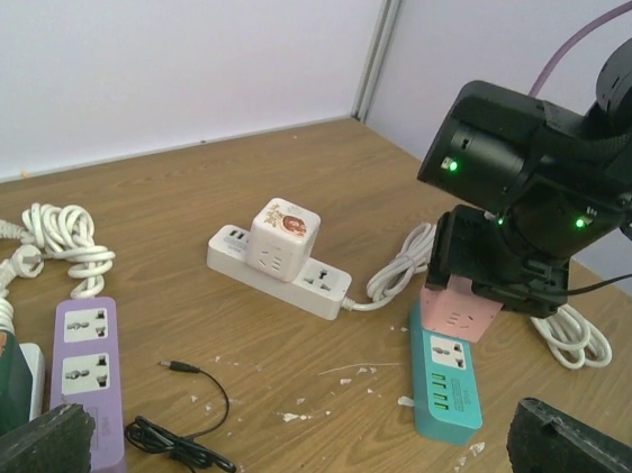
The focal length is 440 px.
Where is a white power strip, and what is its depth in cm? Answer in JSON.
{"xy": [317, 291], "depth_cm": 45.6}
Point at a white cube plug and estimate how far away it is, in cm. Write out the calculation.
Location: (282, 233)
Opposite edges: (265, 273), (296, 204)
Span in the image = sqrt((296 - 265)**2 + (273 - 204)**2) = 76 px
Actual span ~ 7.7 cm
Depth = focal length * actual span / span in the image = 440 * 7.7 / 76 = 44.6 cm
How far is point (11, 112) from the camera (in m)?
0.52
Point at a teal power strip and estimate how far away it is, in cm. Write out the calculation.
Location: (448, 412)
Opposite edges: (412, 375), (473, 372)
Span in the image = sqrt((473 - 412)**2 + (375 - 372)**2) = 61 px
Actual span ~ 5.6 cm
Depth = focal length * actual span / span in the image = 440 * 5.6 / 61 = 40.4 cm
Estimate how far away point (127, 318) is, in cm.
42.3
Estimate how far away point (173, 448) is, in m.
0.33
